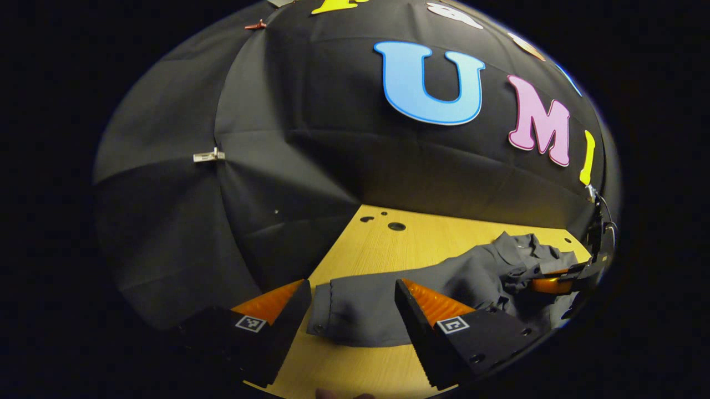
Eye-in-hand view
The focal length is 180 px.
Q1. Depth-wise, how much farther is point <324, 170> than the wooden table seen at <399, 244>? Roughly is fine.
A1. about 14 cm

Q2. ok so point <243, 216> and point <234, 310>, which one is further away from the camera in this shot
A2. point <243, 216>

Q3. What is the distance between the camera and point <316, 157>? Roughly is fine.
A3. about 54 cm

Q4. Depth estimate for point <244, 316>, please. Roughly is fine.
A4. about 6 cm

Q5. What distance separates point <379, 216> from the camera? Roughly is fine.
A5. about 57 cm

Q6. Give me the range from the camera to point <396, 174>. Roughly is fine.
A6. about 53 cm

